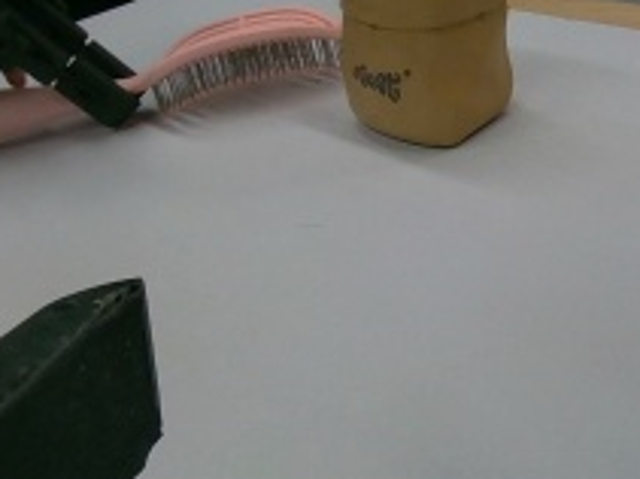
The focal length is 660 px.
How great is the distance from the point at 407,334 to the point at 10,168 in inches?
10.84

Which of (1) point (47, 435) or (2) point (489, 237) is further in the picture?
(2) point (489, 237)

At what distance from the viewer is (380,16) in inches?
11.19

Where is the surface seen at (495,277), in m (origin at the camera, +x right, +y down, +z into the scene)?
(0.063, 0.013, 0.229)

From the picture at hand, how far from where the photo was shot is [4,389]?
0.222ft

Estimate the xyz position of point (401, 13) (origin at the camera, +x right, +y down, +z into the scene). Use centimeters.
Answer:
(3.5, -9.5, 27.7)

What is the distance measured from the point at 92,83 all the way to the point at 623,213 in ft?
0.95

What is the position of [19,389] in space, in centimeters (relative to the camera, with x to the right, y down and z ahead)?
(-2.8, 1.5, 6.8)

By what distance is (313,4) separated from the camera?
0.54 meters

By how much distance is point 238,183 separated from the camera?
32.5cm

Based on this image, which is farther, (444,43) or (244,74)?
(244,74)

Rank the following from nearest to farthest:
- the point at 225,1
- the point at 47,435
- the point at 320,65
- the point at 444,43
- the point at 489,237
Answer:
the point at 47,435 → the point at 489,237 → the point at 444,43 → the point at 320,65 → the point at 225,1

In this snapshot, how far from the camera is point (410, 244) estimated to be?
0.26m

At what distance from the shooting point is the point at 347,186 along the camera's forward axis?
11.87 inches

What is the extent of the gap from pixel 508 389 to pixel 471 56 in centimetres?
16.0

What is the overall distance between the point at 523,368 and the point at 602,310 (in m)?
0.04

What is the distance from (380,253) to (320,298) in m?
0.03

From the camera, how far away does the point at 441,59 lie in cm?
28.4

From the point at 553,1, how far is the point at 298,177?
1.009 feet

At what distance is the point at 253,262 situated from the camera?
10.61 inches

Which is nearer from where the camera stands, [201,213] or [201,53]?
[201,213]

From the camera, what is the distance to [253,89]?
0.42 meters

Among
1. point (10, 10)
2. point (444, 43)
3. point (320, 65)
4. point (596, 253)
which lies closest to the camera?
point (596, 253)
